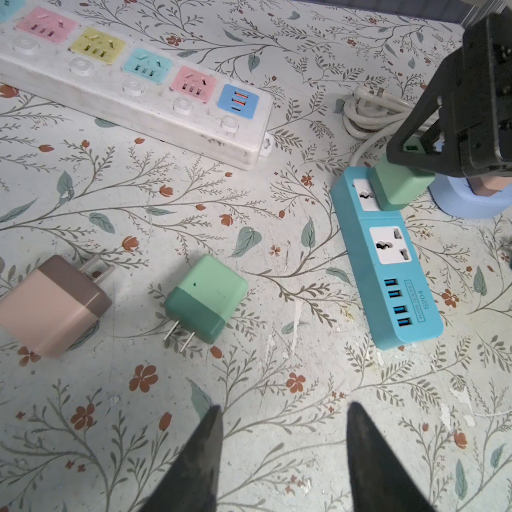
Q1. Tap the white multi-socket strip seen at column 26, row 45 on its right side, camera view. Does the white multi-socket strip seen at column 26, row 45 end up closer or farther, relative to the teal power strip seen at column 405, row 321?
[1] closer [2] farther
A1. [2]

Q2. If this photo were flipped top-to-bottom, would the teal power strip seen at column 405, row 321 appear to the left or right of the pink-and-brown adapter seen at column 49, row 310?
[1] left [2] right
A2. [2]

Q3. If the image were rotated a full 360 degrees, which side would the pink-and-brown adapter be on, right or left?
[1] right [2] left
A3. [2]

Q4. Scanning this photo from top to bottom, which of the teal power strip seen at column 405, row 321 or the white multi-socket strip seen at column 26, row 45 do you reach last?
[1] the white multi-socket strip [2] the teal power strip
A4. [2]

